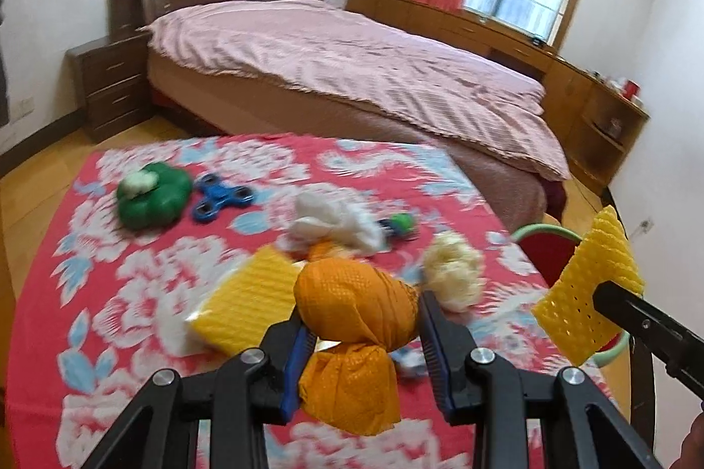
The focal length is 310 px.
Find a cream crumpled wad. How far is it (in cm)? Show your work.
Location: (451, 268)
Opposite edges: (426, 248), (480, 297)
Size in the image = √((480 - 426)² + (297 - 248)²) = 73 px
True size ≈ 6.4 cm
Distance from the camera = focal length × true size / size in the image = 310 × 6.4 / 73 = 27.2 cm
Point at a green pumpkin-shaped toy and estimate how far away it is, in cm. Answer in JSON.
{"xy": [154, 193], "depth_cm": 24.9}
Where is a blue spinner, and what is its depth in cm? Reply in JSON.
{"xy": [222, 197], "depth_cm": 29.4}
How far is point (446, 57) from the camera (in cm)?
157.7
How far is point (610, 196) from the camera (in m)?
1.850
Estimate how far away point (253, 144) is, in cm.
39.5
